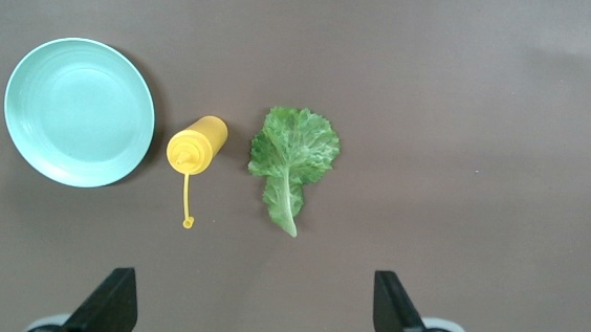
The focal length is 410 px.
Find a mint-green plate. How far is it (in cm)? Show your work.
Location: (79, 110)
Edges: (4, 112), (153, 112)
Size in the image = 153 - 4 = 149 px
Actual size ≈ 19.9 cm
Depth = focal length × actual size / size in the image = 410 × 19.9 / 149 = 54.8 cm
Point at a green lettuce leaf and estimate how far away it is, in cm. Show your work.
Location: (296, 147)
Edges: (266, 203), (313, 113)
Size in the image = √((313 - 266)² + (203 - 113)²) = 102 px
Actual size ≈ 14.0 cm
Depth = focal length × actual size / size in the image = 410 × 14.0 / 102 = 56.3 cm
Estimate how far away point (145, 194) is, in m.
0.578
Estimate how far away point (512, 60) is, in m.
0.541
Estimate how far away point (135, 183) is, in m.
0.576
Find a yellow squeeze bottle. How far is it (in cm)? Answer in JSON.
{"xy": [193, 147], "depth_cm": 41.4}
